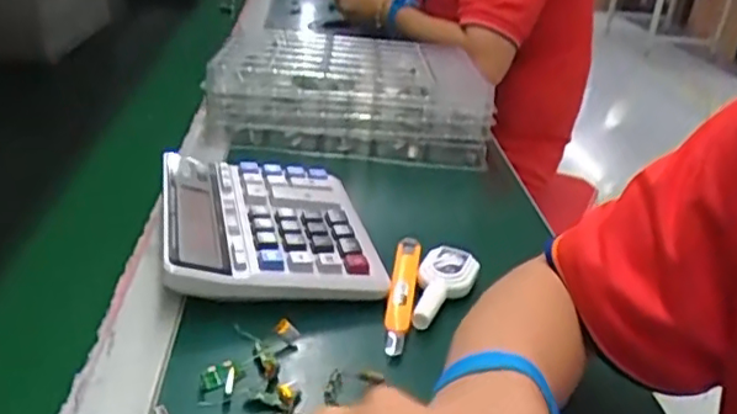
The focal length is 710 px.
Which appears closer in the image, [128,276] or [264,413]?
[264,413]

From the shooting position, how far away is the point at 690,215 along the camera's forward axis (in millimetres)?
306

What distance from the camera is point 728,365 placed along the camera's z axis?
317mm

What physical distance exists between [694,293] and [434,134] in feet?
1.402

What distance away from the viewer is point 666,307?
0.322 meters

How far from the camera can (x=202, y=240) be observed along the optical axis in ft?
1.838

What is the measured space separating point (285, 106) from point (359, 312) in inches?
11.58

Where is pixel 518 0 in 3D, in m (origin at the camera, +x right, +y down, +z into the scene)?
(0.205, -0.283, 0.966)

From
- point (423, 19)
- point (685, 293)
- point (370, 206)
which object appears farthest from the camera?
point (423, 19)

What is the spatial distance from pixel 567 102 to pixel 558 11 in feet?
0.540

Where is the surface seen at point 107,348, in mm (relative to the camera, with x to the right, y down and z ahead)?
(-158, 86, 428)

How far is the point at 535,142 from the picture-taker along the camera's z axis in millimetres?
1100

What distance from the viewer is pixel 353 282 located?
1.587 ft

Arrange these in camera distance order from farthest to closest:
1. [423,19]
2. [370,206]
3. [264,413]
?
[423,19], [370,206], [264,413]

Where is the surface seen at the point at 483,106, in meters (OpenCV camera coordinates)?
(0.116, -0.101, 0.710)

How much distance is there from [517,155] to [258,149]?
0.487 m

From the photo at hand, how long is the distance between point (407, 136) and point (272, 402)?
387 millimetres

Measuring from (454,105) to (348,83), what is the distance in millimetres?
109

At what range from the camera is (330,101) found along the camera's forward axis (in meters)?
0.705

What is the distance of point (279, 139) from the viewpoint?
71.6 cm

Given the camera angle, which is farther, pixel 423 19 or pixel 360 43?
pixel 423 19

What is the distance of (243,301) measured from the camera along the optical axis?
1.533 feet
